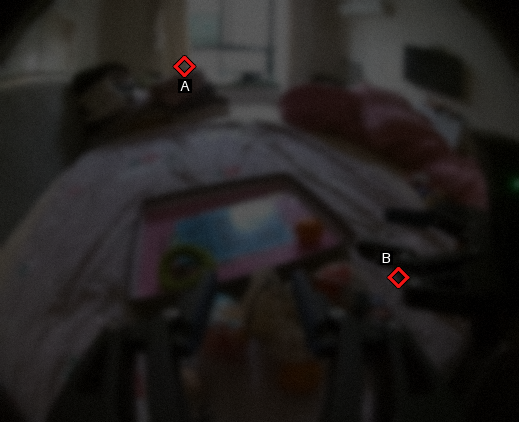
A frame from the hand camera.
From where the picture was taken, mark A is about 177.2cm away.
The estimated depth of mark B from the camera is 11.1cm.
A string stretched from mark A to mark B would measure 273.9cm.
